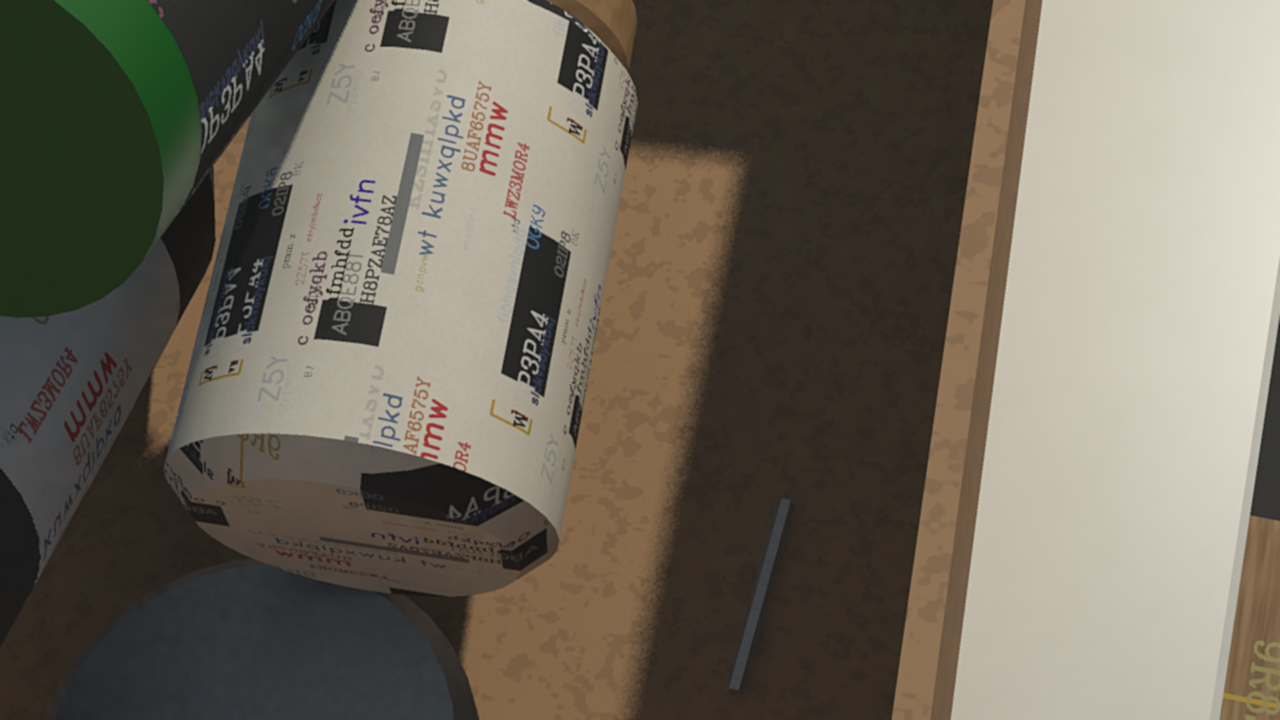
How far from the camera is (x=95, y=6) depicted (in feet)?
1.125

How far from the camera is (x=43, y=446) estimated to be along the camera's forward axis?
444 mm

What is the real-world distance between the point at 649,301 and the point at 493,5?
0.383 feet

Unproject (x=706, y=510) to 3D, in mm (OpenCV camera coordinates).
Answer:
(14, 32, 519)

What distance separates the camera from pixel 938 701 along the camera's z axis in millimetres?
348

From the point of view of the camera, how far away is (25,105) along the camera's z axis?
349 millimetres

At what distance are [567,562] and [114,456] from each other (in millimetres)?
104

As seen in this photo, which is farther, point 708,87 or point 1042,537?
point 708,87

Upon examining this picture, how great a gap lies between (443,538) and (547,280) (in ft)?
0.163

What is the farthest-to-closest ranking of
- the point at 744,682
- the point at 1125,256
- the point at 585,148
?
1. the point at 1125,256
2. the point at 744,682
3. the point at 585,148

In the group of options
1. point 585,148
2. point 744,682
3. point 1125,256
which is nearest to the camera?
point 585,148

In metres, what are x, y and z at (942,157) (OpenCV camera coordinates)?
(0.070, -0.047, 0.565)

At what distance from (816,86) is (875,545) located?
12.3cm

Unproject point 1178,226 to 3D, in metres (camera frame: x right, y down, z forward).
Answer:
(0.121, -0.030, 0.554)

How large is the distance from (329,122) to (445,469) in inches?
2.73

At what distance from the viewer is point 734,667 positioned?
0.495m

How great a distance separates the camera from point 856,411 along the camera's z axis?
53.0 cm

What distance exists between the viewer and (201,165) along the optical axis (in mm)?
368

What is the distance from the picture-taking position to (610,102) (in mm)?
462

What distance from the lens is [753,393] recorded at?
0.534m

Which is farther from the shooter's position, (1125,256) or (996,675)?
(1125,256)

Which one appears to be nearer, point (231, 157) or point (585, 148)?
point (585, 148)

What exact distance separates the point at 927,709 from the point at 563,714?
0.195 meters
